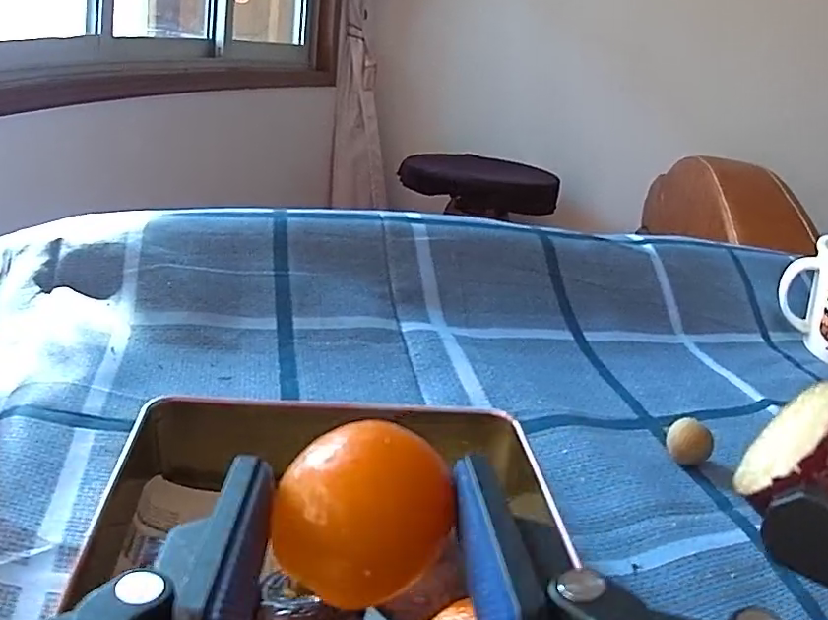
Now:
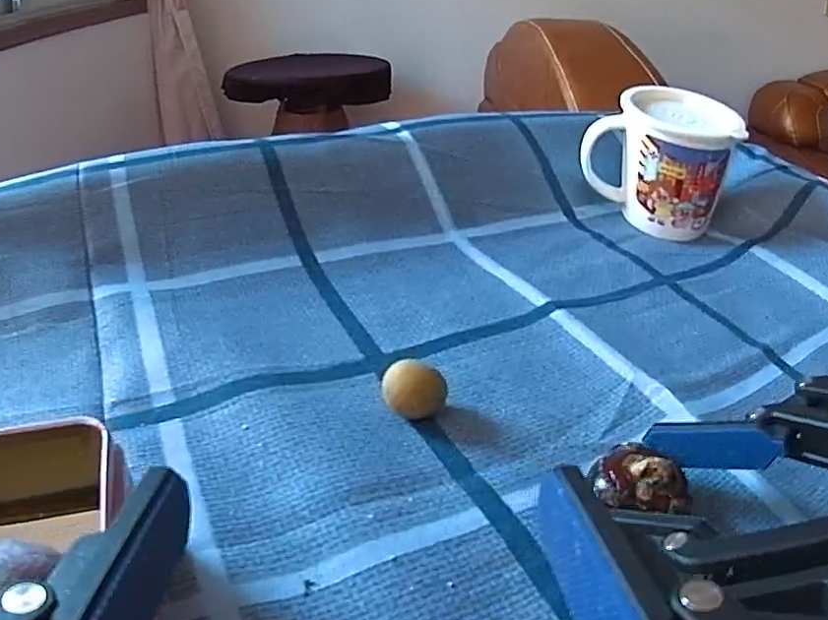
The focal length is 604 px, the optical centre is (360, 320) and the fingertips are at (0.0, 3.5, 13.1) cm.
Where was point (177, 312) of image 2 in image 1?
[483, 356]
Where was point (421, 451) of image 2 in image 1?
[695, 487]
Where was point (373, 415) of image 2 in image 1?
[656, 458]
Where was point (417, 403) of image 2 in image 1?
[694, 452]
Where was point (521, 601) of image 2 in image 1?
[776, 592]
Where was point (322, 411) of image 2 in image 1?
[620, 449]
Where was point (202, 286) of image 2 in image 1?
[496, 340]
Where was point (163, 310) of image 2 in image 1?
[470, 352]
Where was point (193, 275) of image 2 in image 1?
[487, 329]
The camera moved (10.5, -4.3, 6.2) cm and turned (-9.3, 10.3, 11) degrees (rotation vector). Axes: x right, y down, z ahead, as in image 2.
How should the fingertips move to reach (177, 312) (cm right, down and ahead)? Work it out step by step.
In image 1: (483, 356)
Lens distortion: small
With the camera's turn undone = (483, 356) rotated by (9.3, -10.3, -11) degrees = (369, 245)
Parallax in x = 369 - 177 = 192 px
Pixels from centre = 369 - 360 = 9 px
Depth = (focal length × move right - pixels from centre × move ahead) / parallax = (604 × 10.5 - 9 × 6.2) / 192 = (6342 - 55.8) / 192 = 6286.2 / 192 = 32.7 cm
Right of the camera ≈ -10.2 cm
Down from the camera ≈ -0.5 cm
Offset = (right, down, depth) - fingertips = (-10.2, -0.5, 32.7) - (0.0, 3.5, 13.1) = (-10.2, -4.0, 19.6) cm
Between the fingers? no
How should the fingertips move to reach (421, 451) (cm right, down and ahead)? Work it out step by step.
In image 1: (695, 487)
Lens distortion: too large to triangulate
Estimated depth ≈ 24.3 cm
Right of the camera = (x - centre x) × depth / focal length = (421 - 360) × 24.3 / 604 = 2.5 cm
Down from the camera = (y - centre y) × depth / focal length = (451 - 320) × 24.3 / 604 = 5.3 cm
Offset = (right, down, depth) - fingertips = (2.5, 5.3, 24.3) - (0.0, 3.5, 13.1) = (2.5, 1.8, 11.2) cm
Between the fingers? no
